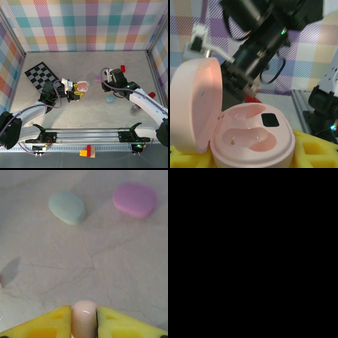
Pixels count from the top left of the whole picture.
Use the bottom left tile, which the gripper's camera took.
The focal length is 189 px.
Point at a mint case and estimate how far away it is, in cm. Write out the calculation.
Pixel: (67, 208)
Edge pixels: (52, 195), (83, 218)
Span in the image = √((83 - 52)² + (218 - 195)²) = 39 px
Real span ≈ 6.0 cm
Depth = focal length × real span / span in the image = 189 × 6.0 / 39 = 29.1 cm
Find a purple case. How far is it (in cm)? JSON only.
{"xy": [135, 200], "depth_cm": 24.9}
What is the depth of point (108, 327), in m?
0.069
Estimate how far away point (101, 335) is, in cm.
6.5
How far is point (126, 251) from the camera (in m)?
0.261
